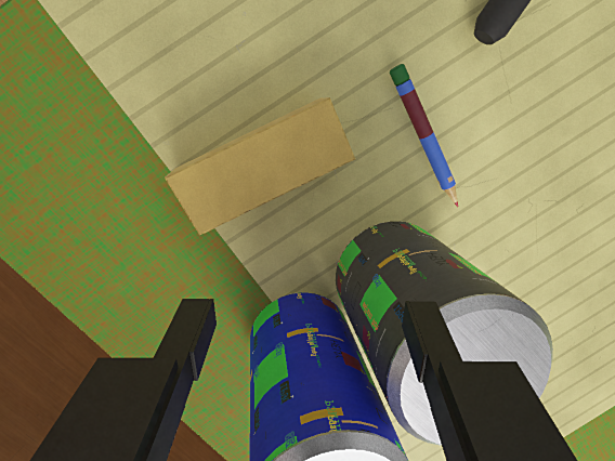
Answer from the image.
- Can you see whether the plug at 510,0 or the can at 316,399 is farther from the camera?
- The plug is farther.
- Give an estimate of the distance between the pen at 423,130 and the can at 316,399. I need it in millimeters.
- I get 158 millimeters.
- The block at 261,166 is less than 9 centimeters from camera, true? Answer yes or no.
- no
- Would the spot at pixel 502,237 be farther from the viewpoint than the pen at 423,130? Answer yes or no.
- yes
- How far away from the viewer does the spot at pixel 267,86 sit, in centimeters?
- Depth: 21.5 centimeters.
